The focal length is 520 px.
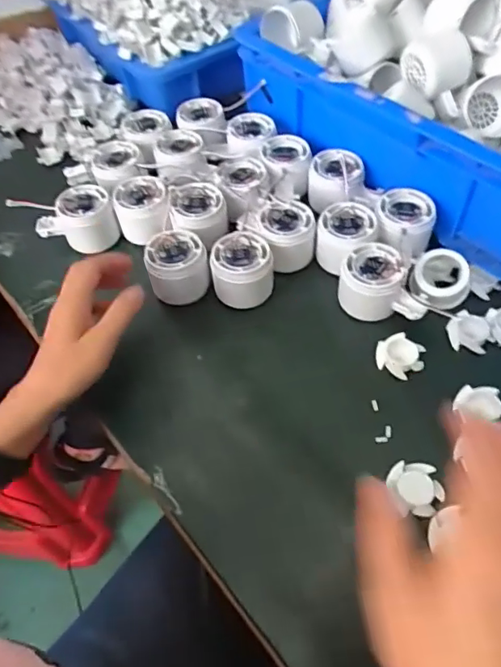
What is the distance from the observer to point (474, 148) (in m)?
0.449

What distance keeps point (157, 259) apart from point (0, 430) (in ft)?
0.650

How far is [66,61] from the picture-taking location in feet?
2.462

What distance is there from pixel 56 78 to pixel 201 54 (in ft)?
0.749

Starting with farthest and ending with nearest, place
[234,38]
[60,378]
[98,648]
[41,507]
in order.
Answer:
[41,507] → [234,38] → [98,648] → [60,378]

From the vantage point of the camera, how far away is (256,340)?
1.641ft

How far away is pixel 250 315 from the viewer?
0.514 m

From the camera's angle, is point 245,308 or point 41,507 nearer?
point 245,308

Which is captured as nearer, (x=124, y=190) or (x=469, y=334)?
(x=469, y=334)

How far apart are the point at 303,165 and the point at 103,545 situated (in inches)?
34.54

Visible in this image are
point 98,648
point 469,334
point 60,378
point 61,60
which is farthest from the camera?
point 61,60

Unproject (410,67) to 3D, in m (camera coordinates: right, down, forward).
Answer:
(0.162, -0.269, 0.527)

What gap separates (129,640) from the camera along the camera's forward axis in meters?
0.519

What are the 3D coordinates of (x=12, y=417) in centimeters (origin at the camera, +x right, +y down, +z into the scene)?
(-18.0, 6.4, 39.5)

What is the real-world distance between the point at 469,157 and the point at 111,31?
0.468 meters

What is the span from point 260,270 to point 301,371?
100 millimetres

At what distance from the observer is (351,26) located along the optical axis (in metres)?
0.526

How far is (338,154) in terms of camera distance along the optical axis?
557 millimetres

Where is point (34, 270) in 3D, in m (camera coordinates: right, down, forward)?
(-0.249, -0.073, 0.601)

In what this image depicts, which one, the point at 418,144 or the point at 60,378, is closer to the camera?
the point at 60,378

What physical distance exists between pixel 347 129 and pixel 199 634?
20.68 inches

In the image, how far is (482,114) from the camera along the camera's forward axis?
0.560 meters

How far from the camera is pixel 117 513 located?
1.072 metres
